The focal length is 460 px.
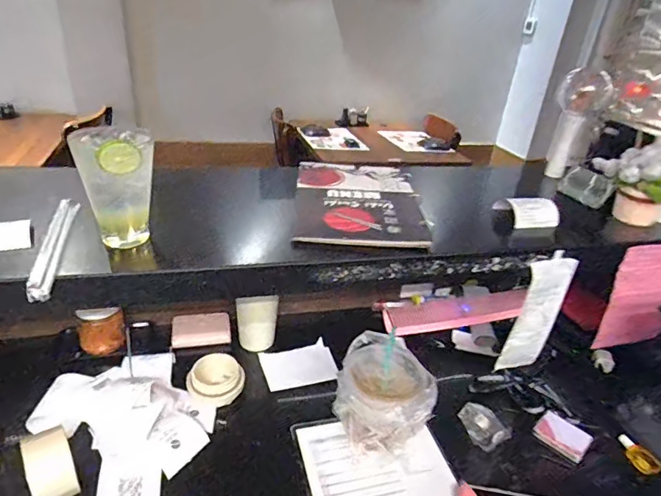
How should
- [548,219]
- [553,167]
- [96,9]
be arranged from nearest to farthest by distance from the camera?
[548,219] → [553,167] → [96,9]

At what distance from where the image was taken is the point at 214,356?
772mm

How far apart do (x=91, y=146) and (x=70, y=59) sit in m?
2.305

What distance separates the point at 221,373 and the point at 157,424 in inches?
4.92

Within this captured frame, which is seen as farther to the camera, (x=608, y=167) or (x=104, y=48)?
(x=104, y=48)

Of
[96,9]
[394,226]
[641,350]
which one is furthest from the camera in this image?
[96,9]

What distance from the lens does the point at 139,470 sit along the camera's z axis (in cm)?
63.0

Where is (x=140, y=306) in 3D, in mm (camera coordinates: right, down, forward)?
(-373, 115, 906)

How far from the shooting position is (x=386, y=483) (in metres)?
0.662

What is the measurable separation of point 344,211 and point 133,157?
0.303 m

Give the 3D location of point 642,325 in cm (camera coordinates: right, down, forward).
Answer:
(55.6, 13.8, 82.3)

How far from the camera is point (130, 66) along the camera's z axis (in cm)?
242.8

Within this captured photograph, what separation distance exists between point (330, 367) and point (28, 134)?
2.318m

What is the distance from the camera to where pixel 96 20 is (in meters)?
2.324

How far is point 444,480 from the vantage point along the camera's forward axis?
0.674m

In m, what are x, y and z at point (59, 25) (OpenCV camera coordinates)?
(-1.349, -1.111, 2.307)

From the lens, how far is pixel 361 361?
0.663 m

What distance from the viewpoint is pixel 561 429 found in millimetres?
762

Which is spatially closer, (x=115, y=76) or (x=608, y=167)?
(x=608, y=167)

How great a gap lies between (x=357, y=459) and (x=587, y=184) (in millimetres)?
607

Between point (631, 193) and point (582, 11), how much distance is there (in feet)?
7.021

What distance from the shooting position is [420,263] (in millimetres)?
640
